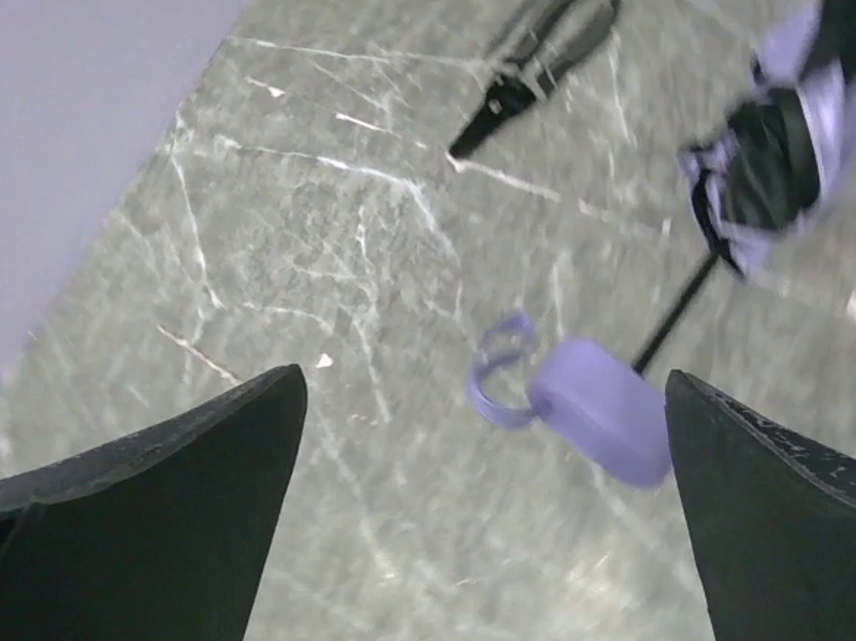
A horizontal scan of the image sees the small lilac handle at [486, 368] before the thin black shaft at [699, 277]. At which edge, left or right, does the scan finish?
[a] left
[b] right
b
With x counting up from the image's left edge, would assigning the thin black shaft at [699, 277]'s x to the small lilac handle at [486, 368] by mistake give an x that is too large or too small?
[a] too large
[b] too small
a
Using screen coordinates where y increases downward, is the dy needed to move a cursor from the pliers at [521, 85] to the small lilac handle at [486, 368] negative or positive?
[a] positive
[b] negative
a
